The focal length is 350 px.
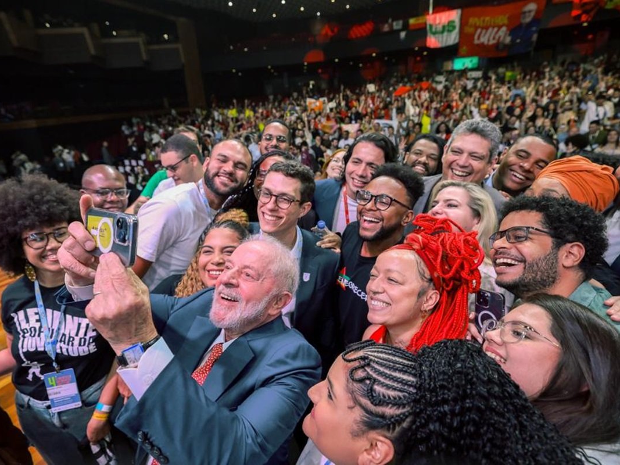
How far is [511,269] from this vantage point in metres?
1.53

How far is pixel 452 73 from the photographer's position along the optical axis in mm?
15254

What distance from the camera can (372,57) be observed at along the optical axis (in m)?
17.0

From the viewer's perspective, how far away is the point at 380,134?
9.54 feet

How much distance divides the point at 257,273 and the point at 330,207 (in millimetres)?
1694

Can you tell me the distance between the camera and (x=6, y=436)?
1.69 metres

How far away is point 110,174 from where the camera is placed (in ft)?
9.10

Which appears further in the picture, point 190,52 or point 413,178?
point 190,52

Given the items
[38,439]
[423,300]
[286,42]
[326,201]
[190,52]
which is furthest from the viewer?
[286,42]

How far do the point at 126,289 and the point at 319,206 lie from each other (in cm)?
232

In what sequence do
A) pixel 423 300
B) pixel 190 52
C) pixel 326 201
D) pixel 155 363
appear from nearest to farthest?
1. pixel 155 363
2. pixel 423 300
3. pixel 326 201
4. pixel 190 52

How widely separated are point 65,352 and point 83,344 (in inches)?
3.8

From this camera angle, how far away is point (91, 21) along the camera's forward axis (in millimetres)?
9216

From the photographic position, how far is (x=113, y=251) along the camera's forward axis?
0.96m

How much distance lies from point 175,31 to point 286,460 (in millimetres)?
12080

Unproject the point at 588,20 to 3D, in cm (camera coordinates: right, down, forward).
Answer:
(906, -689, 1101)

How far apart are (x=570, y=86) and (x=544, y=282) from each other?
39.0ft

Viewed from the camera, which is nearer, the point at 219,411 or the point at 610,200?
the point at 219,411

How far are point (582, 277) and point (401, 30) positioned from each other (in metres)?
14.7

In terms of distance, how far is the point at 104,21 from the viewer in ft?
30.7

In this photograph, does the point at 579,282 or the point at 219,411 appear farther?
the point at 579,282

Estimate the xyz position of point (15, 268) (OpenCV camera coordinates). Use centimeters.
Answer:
(-159, 19, 191)

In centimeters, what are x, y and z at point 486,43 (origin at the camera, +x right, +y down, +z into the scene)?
(555, -596, 1075)
